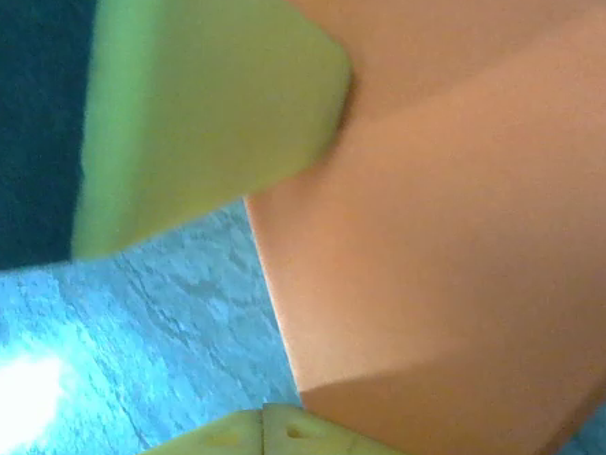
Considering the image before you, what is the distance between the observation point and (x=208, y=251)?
3.84 inches

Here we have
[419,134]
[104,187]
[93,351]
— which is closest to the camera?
[104,187]

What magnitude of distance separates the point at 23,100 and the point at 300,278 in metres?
0.050

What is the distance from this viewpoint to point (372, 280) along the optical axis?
78mm

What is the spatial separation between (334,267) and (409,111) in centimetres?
2.5

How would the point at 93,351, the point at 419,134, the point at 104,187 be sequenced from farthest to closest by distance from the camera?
the point at 93,351 → the point at 419,134 → the point at 104,187

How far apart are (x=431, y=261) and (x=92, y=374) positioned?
92 millimetres

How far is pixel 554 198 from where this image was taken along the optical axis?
0.209 feet

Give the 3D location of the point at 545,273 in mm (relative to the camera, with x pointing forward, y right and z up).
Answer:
(65, 28, -5)

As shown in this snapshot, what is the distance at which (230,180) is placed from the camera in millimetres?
63

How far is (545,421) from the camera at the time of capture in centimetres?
6.7

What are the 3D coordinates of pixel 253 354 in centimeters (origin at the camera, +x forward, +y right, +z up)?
(9.5, -0.9, -2.3)

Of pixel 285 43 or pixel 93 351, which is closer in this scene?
pixel 285 43

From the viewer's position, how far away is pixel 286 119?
0.067 m

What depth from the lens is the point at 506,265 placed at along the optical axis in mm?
68

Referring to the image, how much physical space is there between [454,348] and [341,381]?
2.0cm

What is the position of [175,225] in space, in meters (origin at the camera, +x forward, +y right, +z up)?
(0.059, -0.014, 0.000)

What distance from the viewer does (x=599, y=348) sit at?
0.207ft

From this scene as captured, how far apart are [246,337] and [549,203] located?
0.055 m

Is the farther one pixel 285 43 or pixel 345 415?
pixel 345 415

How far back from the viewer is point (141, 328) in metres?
0.113

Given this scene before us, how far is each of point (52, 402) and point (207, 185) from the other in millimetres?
111

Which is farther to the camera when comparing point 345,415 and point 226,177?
point 345,415
